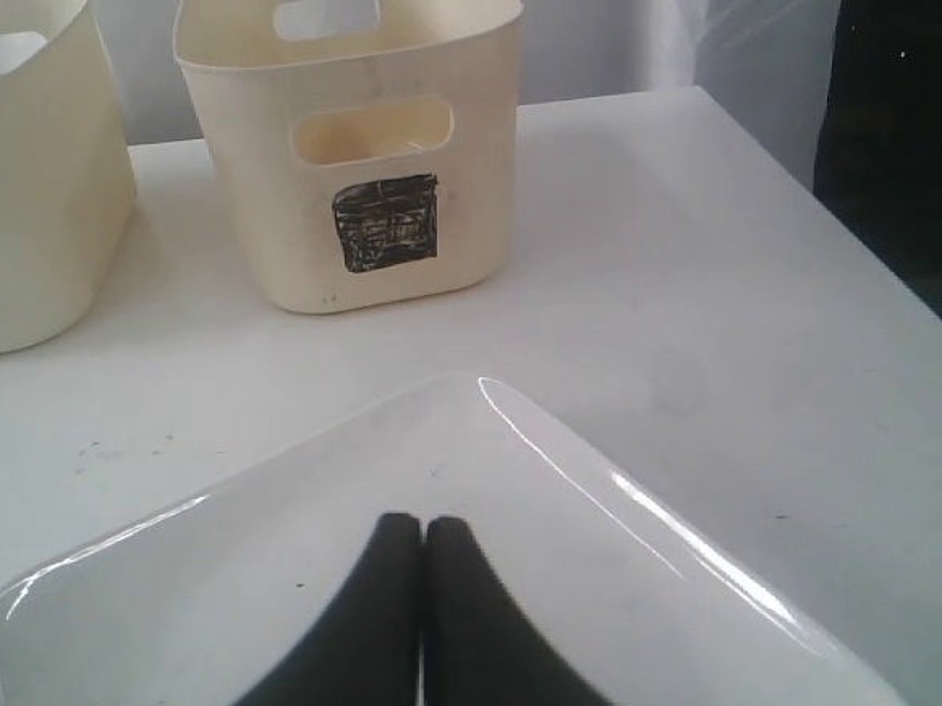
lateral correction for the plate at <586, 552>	right
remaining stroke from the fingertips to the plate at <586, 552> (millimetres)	169
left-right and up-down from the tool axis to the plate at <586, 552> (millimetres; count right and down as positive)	68, 111
